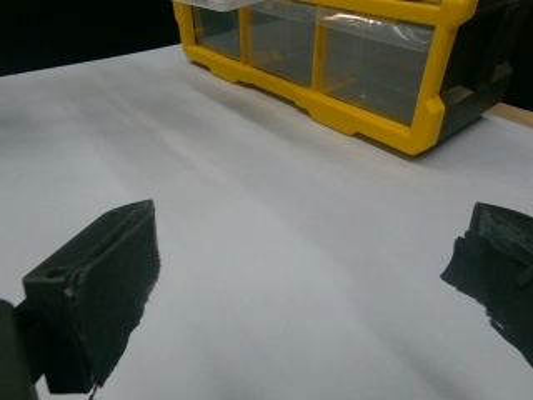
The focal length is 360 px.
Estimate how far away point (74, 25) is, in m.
0.735
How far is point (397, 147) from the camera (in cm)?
31.3
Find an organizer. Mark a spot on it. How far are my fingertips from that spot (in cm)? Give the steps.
Where the fingertips would meet: pixel (301, 220), depth ≈ 11.2 cm
Organizer: pixel (392, 67), depth ≈ 29.9 cm
Forward = object depth - fingertip depth = 29.9 - 11.2 = 18.7 cm
Right of the fingertips ≈ 9.1 cm
Down from the fingertips ≈ -11.6 cm
Straight-line distance = √(forward² + right² + down²) = √(18.7² + 9.1² + (-11.6)²) = 23.8 cm
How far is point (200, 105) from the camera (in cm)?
41.4
